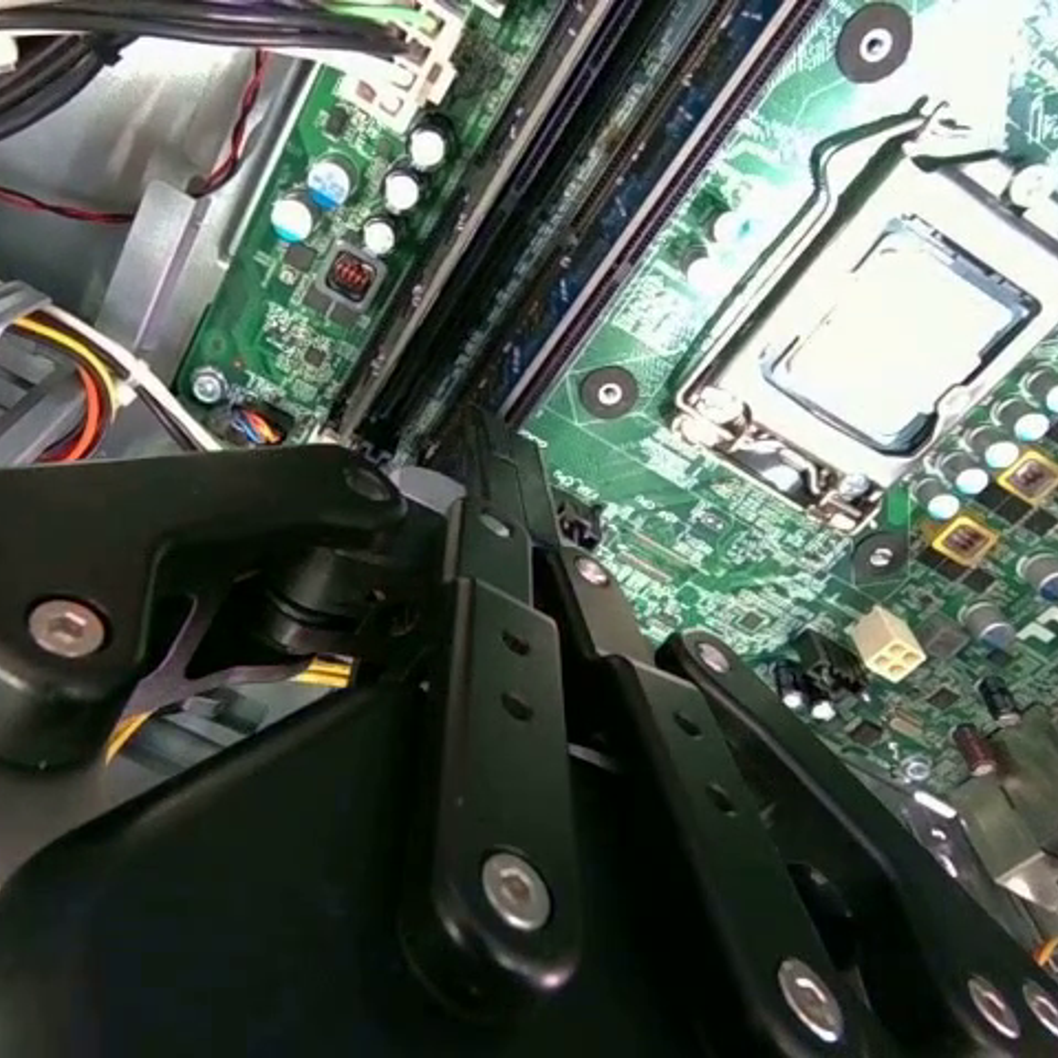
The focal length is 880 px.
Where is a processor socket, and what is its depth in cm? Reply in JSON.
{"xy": [920, 274], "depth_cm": 15.9}
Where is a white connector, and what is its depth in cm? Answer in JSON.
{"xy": [426, 71], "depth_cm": 13.4}
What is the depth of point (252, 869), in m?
0.065
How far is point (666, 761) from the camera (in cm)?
8.9
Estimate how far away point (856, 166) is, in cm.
15.4
